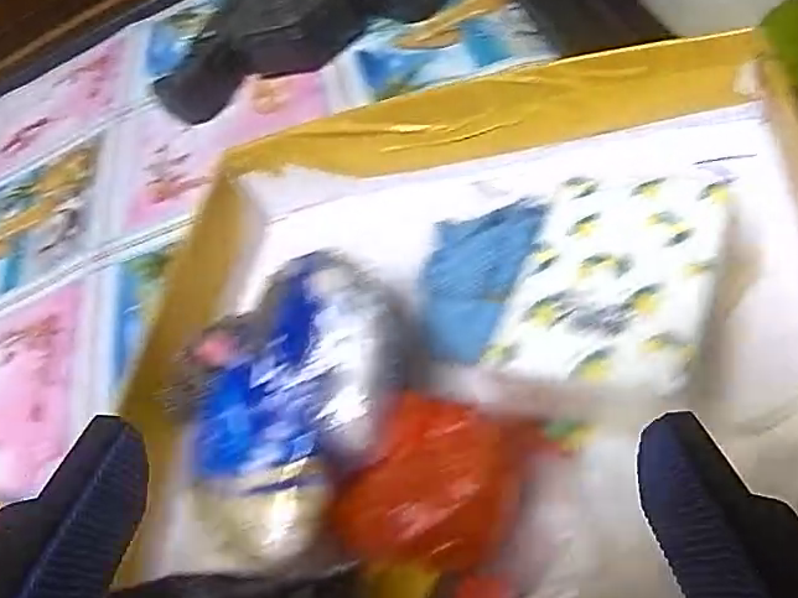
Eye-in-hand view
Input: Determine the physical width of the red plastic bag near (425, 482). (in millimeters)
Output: 44mm
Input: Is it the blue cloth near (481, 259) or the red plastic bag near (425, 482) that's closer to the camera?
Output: the red plastic bag
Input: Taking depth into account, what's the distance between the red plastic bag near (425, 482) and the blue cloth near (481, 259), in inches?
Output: 3.6in
